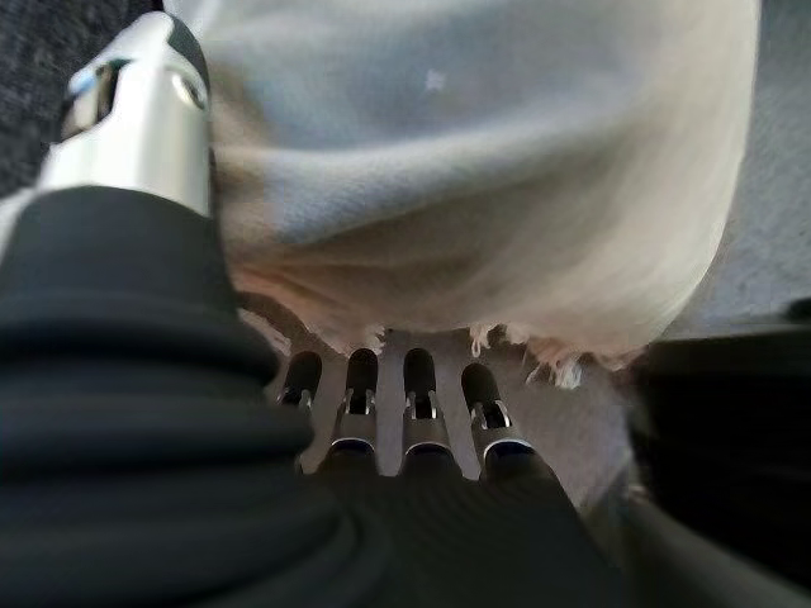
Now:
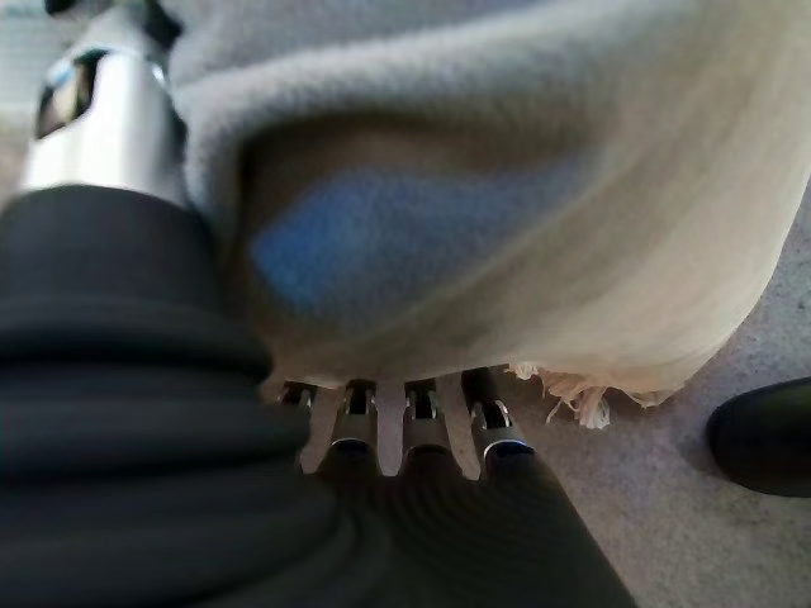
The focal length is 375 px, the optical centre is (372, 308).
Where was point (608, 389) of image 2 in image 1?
[583, 354]
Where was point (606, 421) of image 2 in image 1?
[577, 381]
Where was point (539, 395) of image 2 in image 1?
[521, 361]
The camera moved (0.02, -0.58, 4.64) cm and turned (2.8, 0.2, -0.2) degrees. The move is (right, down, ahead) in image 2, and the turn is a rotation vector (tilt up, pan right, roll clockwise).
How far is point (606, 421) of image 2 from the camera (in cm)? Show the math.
Match in image 1: (577, 381)
Lens distortion: small
Without the rotation = (577, 381) rotated by (-2.8, -0.2, 0.2) degrees = (577, 401)
Shift in x = 577 - 606 = -29 px
Pixels from centre = 577 - 372 = 205 px
Depth = (focal length * move right - pixels from centre * move ahead) / shift = (375 * 0.02 - 205 * 4.64) / (-29) = (7.5 - 951.2) / (-29) = -943.7 / (-29) = 32.5 cm
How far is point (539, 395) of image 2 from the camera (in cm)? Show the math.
Match in image 1: (521, 361)
Lens distortion: small
Without the rotation = (521, 361) rotated by (-2.8, -0.2, 0.2) degrees = (520, 380)
Shift in x = 520 - 539 = -19 px
Pixels from centre = 520 - 372 = 148 px
Depth = (focal length * move right - pixels from centre * move ahead) / shift = (375 * 0.02 - 148 * 4.64) / (-19) = (7.5 - 686.72) / (-19) = -679.22 / (-19) = 35.7 cm
